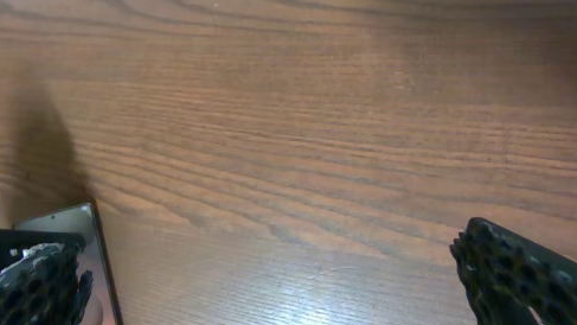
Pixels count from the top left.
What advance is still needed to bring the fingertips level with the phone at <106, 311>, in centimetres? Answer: 19.2 cm
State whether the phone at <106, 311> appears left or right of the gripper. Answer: left
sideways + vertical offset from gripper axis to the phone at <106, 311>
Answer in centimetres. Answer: 14.6 cm to the left, then 25.0 cm down
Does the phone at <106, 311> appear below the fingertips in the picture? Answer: yes
